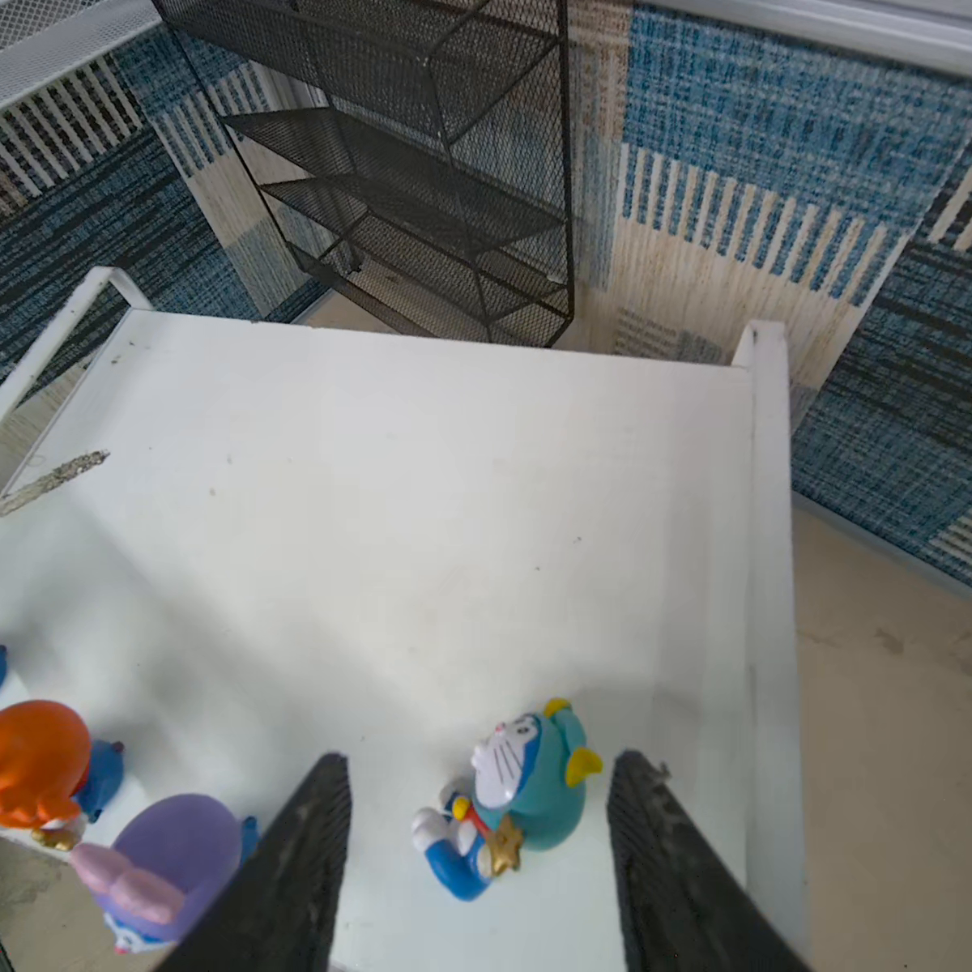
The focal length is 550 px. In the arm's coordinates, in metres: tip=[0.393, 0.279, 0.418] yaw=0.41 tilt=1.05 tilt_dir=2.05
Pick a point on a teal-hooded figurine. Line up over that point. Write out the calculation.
Teal-hooded figurine: pixel (520, 800)
Going straight down, the gripper lands at: (497, 812)
Error right in the image: about 0.007 m
Error up in the image: about 0.003 m
Image right, in the arm's axes = (cos(yaw), sin(yaw)) = (cos(0.41), sin(0.41)) = (0.917, 0.399)
Image up, in the arm's axes = (-sin(yaw), cos(yaw)) = (-0.399, 0.917)
Move = error right * image right + error up * image up = 0.007 * (0.917, 0.399) + 0.003 * (-0.399, 0.917) = (0.005, 0.006) m
Target = tip + move = (0.393, 0.279) + (0.005, 0.006) = (0.398, 0.285) m
Distance to move = sqrt(0.005^2 + 0.006^2) = 0.008 m
Lined up already (within 0.02 m)? 0.008 < 0.02, so yes
